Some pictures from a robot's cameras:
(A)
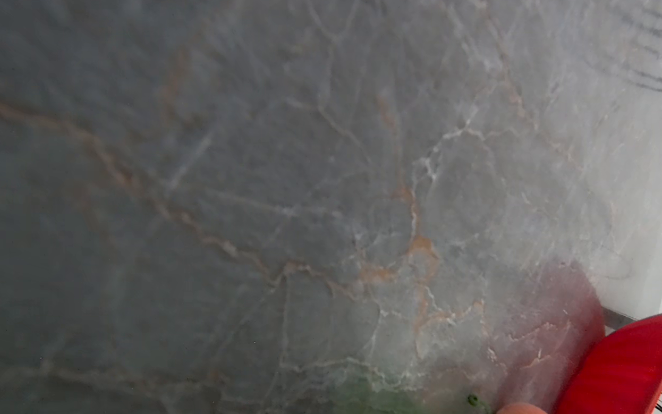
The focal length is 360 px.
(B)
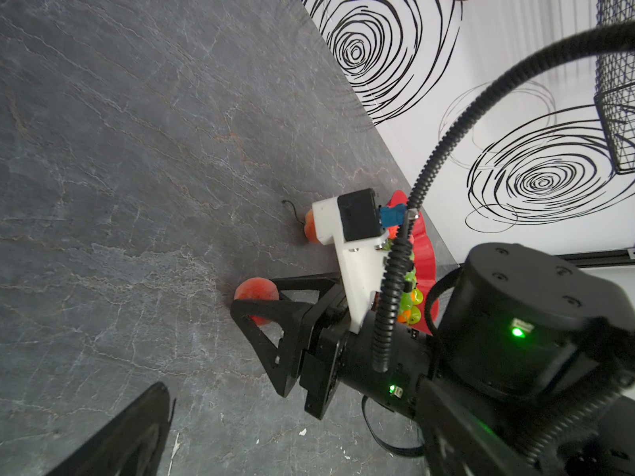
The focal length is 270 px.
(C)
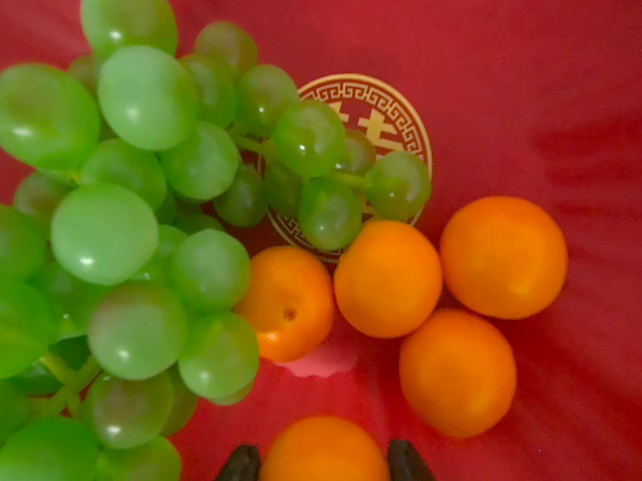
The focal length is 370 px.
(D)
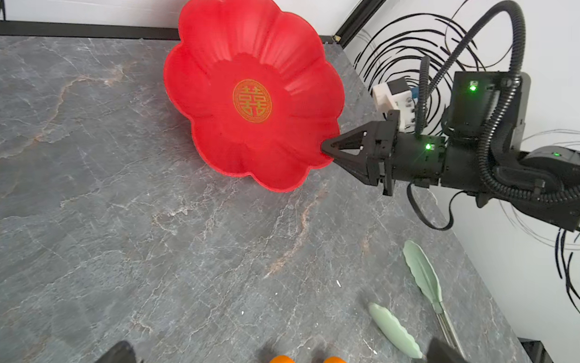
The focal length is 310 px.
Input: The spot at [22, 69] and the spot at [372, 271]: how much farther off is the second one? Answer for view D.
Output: 15.5 cm
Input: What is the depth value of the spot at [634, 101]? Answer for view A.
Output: 16.9 cm
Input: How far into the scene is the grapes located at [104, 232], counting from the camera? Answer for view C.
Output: 6.7 cm
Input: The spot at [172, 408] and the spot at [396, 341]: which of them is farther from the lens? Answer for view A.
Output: the spot at [396, 341]
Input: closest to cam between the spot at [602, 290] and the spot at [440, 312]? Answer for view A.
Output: the spot at [440, 312]
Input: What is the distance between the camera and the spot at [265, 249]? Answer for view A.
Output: 6.7 cm
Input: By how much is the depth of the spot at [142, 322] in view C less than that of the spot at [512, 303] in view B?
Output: 5.6 cm
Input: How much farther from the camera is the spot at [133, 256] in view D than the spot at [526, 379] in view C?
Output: 18.5 cm
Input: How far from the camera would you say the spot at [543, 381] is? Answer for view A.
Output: 21.0 cm
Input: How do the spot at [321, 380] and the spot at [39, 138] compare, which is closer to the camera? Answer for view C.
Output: the spot at [39, 138]
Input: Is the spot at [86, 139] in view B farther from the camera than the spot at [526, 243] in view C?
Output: yes
